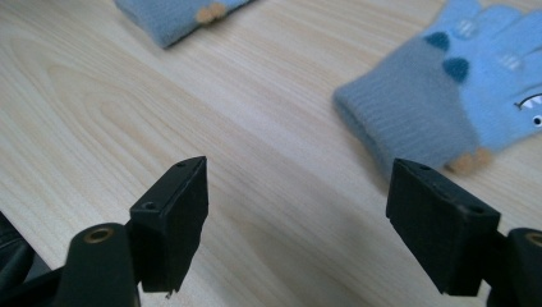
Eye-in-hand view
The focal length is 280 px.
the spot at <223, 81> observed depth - 161 mm
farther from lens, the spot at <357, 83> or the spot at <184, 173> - The spot at <357, 83>
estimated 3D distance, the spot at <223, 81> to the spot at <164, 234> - 115 mm
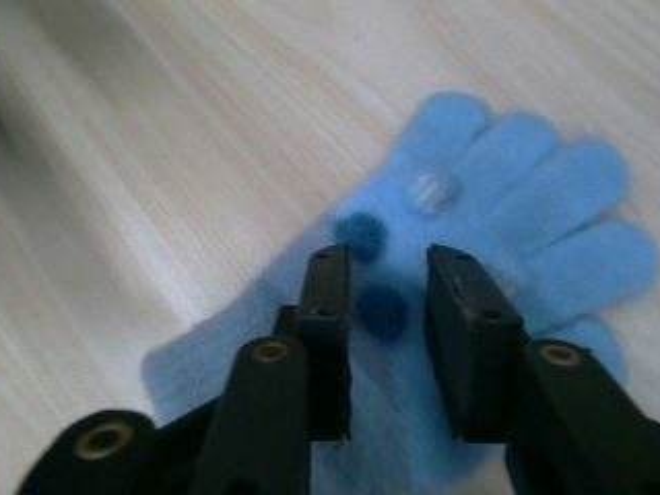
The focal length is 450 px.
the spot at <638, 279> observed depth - 88 mm
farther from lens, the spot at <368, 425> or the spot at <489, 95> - The spot at <489, 95>
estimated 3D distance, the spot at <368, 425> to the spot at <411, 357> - 15 mm
